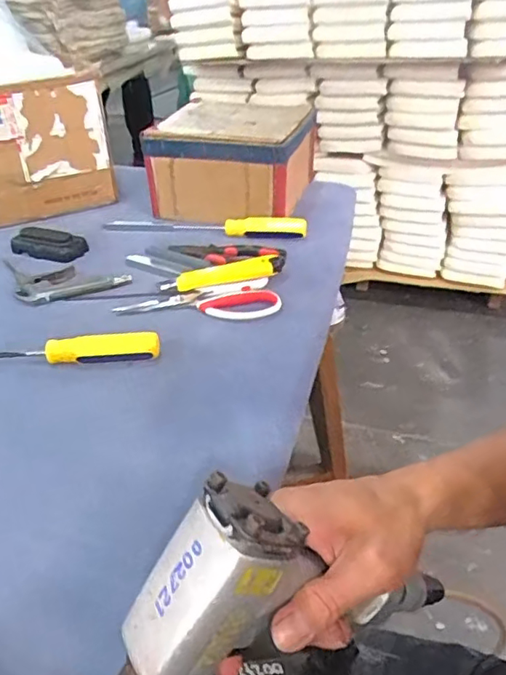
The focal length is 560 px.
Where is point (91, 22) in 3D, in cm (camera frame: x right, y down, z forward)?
(-55.7, -109.0, 192.0)

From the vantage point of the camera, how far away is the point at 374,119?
1.680m

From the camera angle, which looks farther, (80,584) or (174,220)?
(174,220)

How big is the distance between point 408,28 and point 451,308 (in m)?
0.917

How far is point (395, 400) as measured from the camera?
1.623 meters

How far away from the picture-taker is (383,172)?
1.787 meters

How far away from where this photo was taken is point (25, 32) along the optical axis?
1.760 m

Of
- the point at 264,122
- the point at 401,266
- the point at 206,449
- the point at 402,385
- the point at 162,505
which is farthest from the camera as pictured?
the point at 401,266

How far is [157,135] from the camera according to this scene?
0.784m

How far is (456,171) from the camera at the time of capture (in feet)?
5.637

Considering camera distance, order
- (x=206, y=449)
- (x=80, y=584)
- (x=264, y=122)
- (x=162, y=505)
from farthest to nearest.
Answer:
(x=264, y=122) → (x=206, y=449) → (x=162, y=505) → (x=80, y=584)

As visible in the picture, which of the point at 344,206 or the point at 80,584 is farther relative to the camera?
the point at 344,206

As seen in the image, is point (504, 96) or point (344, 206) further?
point (504, 96)

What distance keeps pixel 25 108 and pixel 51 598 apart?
2.195 ft

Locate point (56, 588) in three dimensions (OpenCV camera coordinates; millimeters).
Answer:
(-131, 168, 371)

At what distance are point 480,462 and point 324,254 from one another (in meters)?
0.454

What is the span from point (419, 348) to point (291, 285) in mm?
1256

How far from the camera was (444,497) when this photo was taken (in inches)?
13.02

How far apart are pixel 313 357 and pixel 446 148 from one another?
4.341 feet

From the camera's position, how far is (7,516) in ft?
1.383

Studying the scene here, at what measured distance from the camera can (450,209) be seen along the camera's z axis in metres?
1.792

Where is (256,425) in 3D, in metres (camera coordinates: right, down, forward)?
(0.004, 0.079, 0.501)

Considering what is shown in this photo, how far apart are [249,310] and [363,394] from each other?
1068mm
